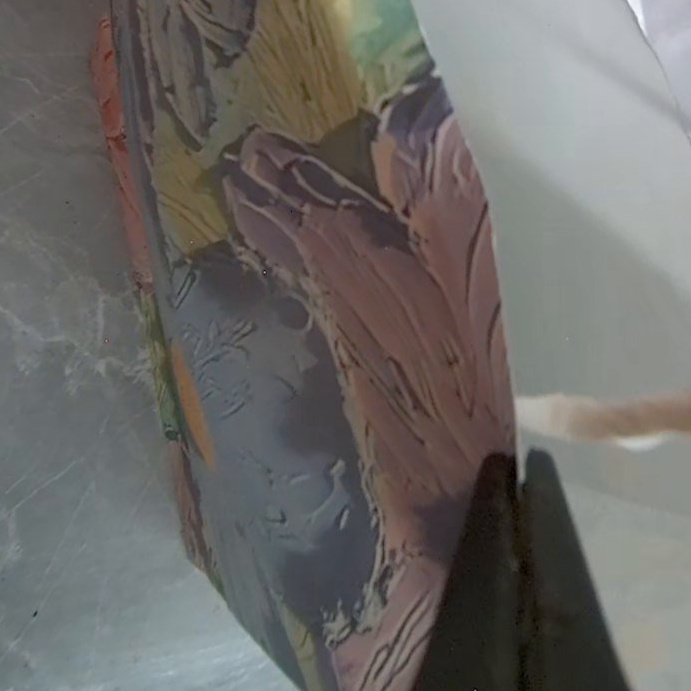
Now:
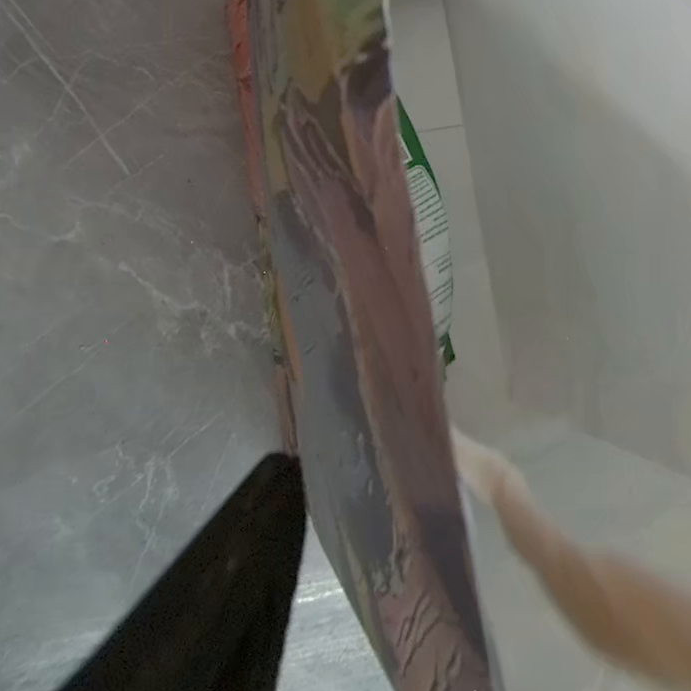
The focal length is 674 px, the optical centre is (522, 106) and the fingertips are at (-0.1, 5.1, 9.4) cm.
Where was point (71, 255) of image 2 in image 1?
out of view
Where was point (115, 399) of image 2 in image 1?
out of view
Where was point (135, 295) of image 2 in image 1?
out of view
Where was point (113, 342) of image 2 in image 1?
out of view
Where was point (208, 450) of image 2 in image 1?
[61, 501]
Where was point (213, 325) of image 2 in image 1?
[80, 360]
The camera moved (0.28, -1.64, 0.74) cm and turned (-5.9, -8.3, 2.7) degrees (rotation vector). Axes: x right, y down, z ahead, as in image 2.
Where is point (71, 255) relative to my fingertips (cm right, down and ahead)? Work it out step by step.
In image 1: out of view, so can't triangulate
Depth by eye ≈ 28.1 cm
Right of the camera ≈ -18.8 cm
Down from the camera ≈ 5.8 cm
Offset = (right, down, depth) - fingertips = (-18.8, 5.8, 28.1) - (-0.1, 5.1, 9.4) = (-18.7, 0.7, 18.7) cm
Would the fingertips close on that exact spot? no
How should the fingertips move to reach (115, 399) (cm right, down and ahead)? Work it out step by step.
In image 1: out of view, so can't triangulate
Depth by eye ≈ 28.0 cm
Right of the camera ≈ -16.9 cm
Down from the camera ≈ 11.4 cm
Offset = (right, down, depth) - fingertips = (-16.9, 11.4, 28.0) - (-0.1, 5.1, 9.4) = (-16.8, 6.3, 18.6) cm
Would the fingertips close on that exact spot? no
